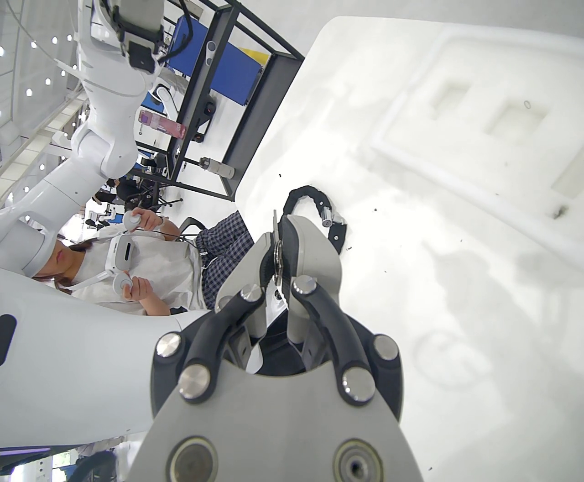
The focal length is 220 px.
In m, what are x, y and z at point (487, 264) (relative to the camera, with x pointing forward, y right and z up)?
(0.256, 0.252, -0.040)

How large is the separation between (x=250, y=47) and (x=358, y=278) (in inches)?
115.39

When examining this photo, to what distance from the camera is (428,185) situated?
0.322 metres

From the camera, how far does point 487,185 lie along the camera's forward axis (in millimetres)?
242

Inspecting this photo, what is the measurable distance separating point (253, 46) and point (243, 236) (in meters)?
2.522

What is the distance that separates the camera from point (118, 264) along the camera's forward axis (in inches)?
29.69

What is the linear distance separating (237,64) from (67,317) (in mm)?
2112

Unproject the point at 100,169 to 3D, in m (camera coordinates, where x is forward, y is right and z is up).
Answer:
(0.500, -0.437, 0.150)

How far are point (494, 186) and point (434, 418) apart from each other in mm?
307

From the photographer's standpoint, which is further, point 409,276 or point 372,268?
point 372,268

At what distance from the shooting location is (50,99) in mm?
4102

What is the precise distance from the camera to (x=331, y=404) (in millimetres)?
55

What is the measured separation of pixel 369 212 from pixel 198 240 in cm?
83.5

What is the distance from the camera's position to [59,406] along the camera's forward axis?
0.849ft

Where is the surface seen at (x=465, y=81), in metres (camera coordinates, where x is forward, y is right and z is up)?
(0.276, 0.248, 0.208)

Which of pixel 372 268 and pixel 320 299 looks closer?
pixel 320 299

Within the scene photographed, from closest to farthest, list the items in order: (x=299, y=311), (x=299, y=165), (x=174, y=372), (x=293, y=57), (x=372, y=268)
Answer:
(x=174, y=372) → (x=299, y=311) → (x=372, y=268) → (x=299, y=165) → (x=293, y=57)

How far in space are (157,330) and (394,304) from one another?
42.6 centimetres

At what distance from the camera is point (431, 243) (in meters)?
0.309

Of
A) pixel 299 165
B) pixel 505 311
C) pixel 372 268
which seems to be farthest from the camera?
pixel 299 165

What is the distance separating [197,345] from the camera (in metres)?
0.066

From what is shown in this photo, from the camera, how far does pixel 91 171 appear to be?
49.3 centimetres

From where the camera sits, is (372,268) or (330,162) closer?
(372,268)
